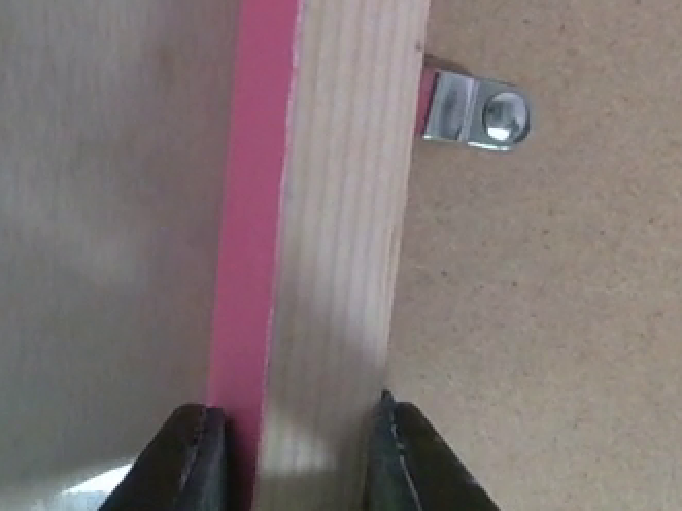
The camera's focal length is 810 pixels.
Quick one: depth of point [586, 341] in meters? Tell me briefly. From where the picture was taken, point [586, 341] is about 0.118 metres away.
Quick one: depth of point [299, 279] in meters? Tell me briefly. From where the picture was taken, point [299, 279] is about 0.082 metres away.
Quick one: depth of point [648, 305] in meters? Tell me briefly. From where the picture was taken, point [648, 305] is about 0.120 metres away.
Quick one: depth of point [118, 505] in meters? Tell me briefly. From where the picture was taken, point [118, 505] is about 0.069 metres away.
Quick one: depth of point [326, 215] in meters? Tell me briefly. From where the picture was taken, point [326, 215] is about 0.082 metres away.
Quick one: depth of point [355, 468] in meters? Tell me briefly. From where the picture was taken, point [355, 468] is about 0.091 metres away.
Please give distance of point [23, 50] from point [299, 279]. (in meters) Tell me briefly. The actual distance between point [23, 50] and point [299, 279] is close to 0.039 metres.
